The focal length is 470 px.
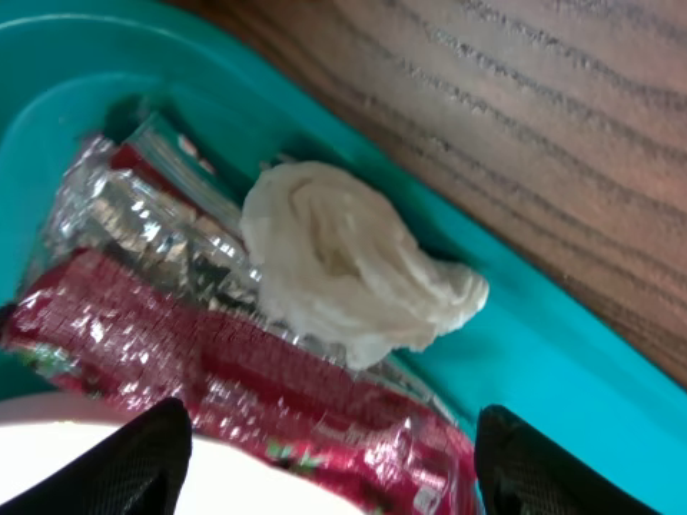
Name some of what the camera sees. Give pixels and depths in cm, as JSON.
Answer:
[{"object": "tissue", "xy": [355, 279], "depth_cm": 9.2}, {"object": "wrapper", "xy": [234, 374], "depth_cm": 9.8}]

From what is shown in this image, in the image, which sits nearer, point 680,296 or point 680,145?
point 680,145

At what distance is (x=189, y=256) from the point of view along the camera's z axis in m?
0.095

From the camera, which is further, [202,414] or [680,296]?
[680,296]

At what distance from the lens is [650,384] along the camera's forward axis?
0.139 metres

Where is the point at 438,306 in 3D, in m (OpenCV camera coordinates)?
(0.020, 0.010, 0.099)

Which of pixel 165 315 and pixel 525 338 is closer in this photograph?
pixel 165 315

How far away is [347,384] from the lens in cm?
10.7

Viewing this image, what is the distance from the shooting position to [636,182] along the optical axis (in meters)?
0.116

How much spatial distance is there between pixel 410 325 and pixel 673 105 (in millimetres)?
79

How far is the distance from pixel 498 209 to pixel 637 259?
0.144 ft

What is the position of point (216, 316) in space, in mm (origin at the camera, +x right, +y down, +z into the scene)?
(-26, 12, 96)

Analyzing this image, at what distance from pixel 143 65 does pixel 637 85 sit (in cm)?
10.6

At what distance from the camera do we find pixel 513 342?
0.446 feet

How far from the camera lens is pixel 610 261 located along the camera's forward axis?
0.127 metres

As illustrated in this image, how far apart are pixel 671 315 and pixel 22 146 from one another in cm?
17.6

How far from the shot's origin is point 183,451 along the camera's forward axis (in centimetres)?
9.3

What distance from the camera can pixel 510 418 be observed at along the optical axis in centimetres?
8.5
